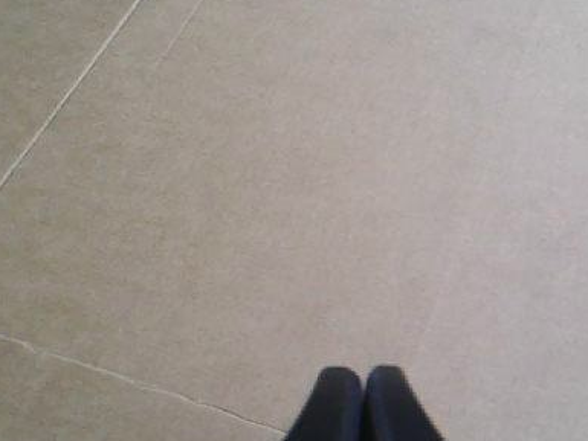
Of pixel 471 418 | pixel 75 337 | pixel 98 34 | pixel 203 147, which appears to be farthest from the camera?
pixel 98 34

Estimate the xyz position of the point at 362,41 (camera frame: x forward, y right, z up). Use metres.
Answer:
(0.349, 0.032, 0.083)

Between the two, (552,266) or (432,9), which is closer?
(552,266)

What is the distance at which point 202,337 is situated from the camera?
0.904 ft

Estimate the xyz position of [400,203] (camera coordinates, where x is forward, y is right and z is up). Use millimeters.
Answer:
(298, 43, 7)

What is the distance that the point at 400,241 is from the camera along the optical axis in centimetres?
28.9

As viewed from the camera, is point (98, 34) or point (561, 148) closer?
point (561, 148)

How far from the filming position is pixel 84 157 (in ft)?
1.072

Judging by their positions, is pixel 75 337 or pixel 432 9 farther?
pixel 432 9

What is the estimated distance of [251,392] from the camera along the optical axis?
0.861ft

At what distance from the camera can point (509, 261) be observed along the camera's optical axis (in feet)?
0.917

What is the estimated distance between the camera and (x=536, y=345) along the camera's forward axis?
0.260 m

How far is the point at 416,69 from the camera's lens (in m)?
0.336

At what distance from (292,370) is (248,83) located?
13.9 cm

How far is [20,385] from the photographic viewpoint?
27.3 cm

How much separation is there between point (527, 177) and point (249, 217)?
11.3 cm

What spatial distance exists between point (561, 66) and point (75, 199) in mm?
216

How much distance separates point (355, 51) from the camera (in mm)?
346

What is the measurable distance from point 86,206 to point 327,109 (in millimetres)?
108

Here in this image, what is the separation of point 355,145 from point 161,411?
0.131 meters

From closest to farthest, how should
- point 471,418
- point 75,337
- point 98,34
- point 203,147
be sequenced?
point 471,418 < point 75,337 < point 203,147 < point 98,34

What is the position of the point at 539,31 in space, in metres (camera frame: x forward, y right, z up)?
(0.342, 0.113, 0.087)
